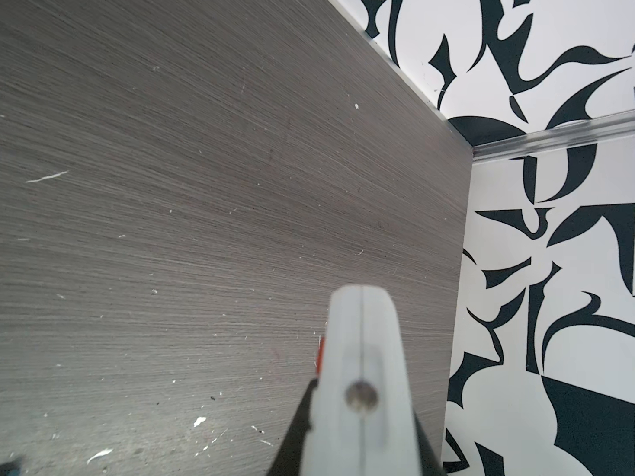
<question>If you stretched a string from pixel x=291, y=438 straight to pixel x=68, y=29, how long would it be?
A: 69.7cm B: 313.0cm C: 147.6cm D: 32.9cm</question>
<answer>D: 32.9cm</answer>
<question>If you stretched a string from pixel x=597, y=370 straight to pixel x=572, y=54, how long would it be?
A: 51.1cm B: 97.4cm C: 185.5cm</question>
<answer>A: 51.1cm</answer>
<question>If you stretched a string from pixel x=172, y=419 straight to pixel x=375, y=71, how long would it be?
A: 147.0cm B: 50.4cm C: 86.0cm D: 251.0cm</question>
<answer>B: 50.4cm</answer>
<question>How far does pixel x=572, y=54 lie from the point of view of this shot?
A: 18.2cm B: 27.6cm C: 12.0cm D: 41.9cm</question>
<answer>D: 41.9cm</answer>
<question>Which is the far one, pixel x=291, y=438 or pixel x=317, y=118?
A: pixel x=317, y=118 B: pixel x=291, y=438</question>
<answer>A: pixel x=317, y=118</answer>
